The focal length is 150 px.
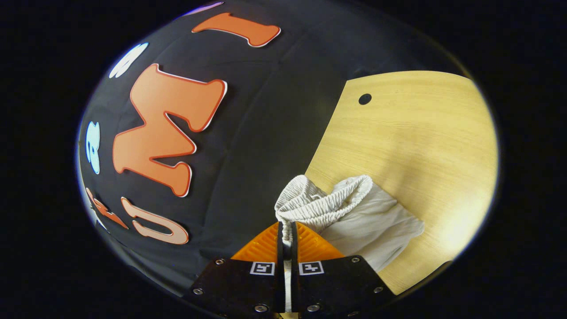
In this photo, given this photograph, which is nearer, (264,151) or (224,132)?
(224,132)

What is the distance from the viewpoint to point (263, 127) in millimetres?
386

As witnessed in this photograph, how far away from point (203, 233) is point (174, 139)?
0.395m

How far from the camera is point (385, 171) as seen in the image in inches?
10.48

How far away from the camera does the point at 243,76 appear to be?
296 mm

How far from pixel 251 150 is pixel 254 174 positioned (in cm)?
8.8

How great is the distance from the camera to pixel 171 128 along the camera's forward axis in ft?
0.839

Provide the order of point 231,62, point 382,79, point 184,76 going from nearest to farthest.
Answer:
1. point 184,76
2. point 231,62
3. point 382,79

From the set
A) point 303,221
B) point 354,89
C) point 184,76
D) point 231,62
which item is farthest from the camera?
point 354,89

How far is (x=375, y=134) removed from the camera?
0.322m

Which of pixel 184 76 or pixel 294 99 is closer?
pixel 184 76

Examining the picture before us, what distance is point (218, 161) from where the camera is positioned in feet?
1.169

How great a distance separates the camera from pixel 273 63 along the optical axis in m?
0.315

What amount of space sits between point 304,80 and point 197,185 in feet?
1.623

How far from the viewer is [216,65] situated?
0.247 metres

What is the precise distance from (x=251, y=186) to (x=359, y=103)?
49.1 centimetres

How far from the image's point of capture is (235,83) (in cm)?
29.5

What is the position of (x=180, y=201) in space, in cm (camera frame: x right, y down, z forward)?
(-32.2, 13.6, 33.6)

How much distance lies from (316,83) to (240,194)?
499 mm

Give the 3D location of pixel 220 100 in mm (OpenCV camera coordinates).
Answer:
(-159, -174, 293)

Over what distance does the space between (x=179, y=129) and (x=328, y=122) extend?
499mm

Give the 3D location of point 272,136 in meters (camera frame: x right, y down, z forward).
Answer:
(-0.036, -0.088, 0.411)

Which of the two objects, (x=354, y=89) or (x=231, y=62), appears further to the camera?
(x=354, y=89)
